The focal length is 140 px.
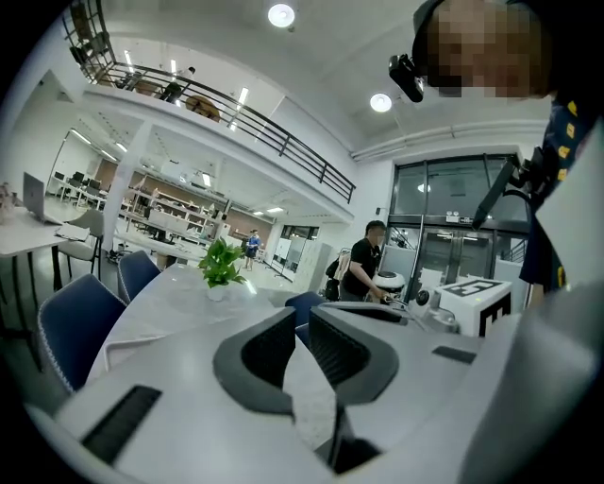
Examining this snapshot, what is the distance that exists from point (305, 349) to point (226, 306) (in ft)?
1.378

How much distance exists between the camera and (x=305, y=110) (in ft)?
10.663

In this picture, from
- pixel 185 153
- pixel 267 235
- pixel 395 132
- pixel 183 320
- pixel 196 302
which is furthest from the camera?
pixel 267 235

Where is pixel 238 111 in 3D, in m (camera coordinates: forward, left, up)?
(2.276, 1.348, 2.709)

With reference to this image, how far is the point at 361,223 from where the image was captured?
13.022ft

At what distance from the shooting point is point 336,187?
4160 millimetres

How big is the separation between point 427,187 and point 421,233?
133.1cm

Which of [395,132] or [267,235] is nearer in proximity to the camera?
[395,132]

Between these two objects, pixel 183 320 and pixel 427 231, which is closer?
pixel 183 320

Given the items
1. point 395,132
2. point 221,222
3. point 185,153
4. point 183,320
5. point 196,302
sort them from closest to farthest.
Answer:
point 183,320, point 196,302, point 221,222, point 185,153, point 395,132

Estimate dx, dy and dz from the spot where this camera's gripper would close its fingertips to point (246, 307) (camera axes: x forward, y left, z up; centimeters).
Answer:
(57.7, 30.0, -31.4)

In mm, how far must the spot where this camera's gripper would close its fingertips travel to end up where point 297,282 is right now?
4808

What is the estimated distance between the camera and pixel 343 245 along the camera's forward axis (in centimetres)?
430.4

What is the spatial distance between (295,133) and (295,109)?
0.849 meters

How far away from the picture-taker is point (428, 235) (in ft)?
8.761

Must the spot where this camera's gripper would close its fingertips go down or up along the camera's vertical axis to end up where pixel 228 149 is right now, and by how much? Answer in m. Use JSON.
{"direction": "up", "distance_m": 1.694}

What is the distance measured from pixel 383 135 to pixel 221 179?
5.480 m

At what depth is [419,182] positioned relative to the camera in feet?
10.361

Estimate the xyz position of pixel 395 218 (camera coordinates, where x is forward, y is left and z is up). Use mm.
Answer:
(3372, -2498, 523)

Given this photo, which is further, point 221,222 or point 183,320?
point 221,222

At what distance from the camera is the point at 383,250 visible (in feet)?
11.450

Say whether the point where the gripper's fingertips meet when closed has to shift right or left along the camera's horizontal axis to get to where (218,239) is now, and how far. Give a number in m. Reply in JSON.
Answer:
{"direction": "left", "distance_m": 0.389}

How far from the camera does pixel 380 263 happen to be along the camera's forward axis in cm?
344.9

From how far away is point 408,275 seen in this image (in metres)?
2.805

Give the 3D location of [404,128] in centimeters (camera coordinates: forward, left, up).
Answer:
(294.8, -294.8, 317.7)

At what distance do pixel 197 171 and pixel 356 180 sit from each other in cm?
498.9

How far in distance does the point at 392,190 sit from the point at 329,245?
2.530 metres
